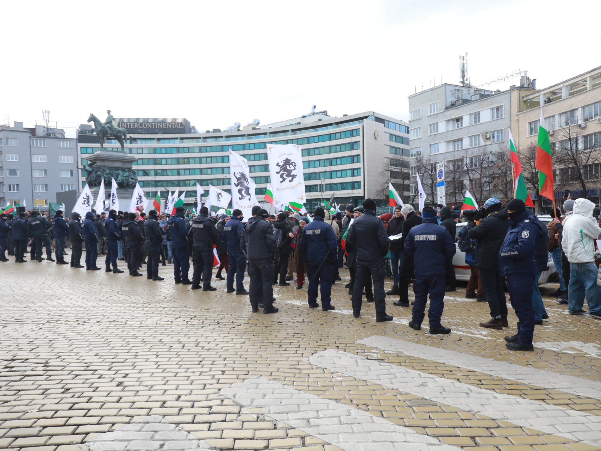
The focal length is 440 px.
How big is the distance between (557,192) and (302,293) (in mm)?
41028

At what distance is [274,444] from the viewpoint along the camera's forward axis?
129 inches

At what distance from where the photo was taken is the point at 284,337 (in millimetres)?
6449

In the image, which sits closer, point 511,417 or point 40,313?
point 511,417

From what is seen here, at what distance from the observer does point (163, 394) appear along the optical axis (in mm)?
4199

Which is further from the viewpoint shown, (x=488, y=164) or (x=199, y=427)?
(x=488, y=164)

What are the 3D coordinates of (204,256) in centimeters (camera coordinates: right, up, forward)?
(-244, -79, 1100)

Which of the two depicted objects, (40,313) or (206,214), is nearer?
(40,313)

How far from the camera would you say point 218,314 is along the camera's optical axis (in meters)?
8.05

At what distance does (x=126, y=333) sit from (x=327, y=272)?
12.8 feet

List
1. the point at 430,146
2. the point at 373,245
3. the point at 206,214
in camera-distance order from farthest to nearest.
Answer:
the point at 430,146 > the point at 206,214 > the point at 373,245

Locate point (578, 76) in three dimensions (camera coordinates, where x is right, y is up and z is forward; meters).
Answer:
(29.26, 15.63, 45.92)

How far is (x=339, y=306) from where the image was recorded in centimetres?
893

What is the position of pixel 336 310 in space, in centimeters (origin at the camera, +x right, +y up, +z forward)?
(69, -165, 848)

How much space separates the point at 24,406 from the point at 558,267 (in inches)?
372

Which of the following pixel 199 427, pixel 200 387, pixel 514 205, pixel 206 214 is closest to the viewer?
pixel 199 427

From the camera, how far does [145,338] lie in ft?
20.7

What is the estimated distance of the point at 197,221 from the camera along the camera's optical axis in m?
10.9

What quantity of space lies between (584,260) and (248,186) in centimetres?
932

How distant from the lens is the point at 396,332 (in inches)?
261

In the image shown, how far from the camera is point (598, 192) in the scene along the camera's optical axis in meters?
41.5

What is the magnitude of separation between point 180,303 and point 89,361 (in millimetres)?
3949

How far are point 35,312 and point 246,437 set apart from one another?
21.5 feet
